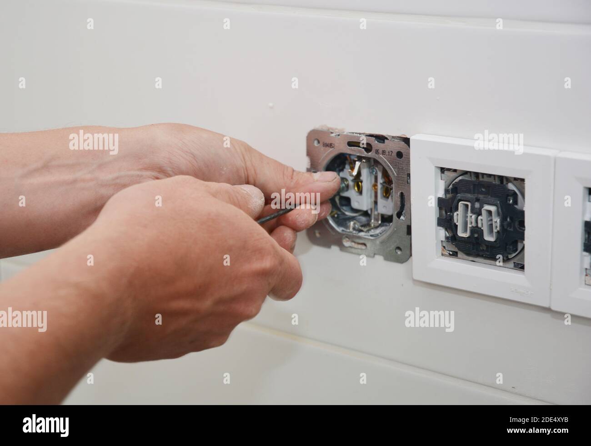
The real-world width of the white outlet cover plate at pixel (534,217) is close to 0.09 m.
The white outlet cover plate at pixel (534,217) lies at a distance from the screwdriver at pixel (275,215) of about 0.14 m.
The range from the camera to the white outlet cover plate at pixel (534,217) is 0.46 m.
